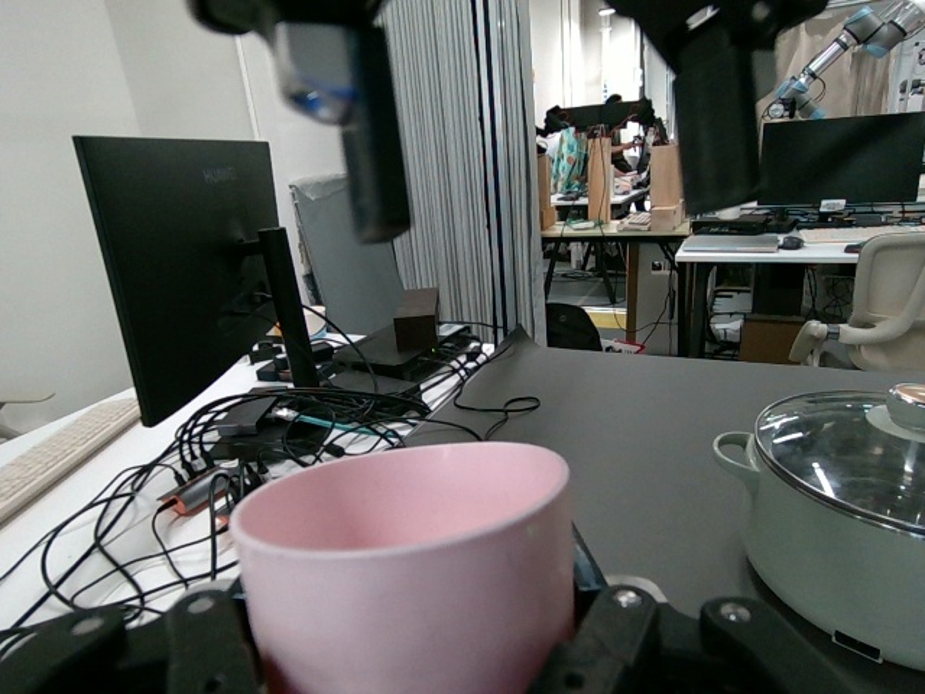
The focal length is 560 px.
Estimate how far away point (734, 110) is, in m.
0.227
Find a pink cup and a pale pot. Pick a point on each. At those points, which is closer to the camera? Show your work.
Pink cup: pixel (406, 555), depth: about 9.1 cm
Pale pot: pixel (846, 534), depth: about 41.9 cm
Comparison: 9.1 < 41.9
Closer: pink cup
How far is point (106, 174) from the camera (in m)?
0.574
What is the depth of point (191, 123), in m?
2.153
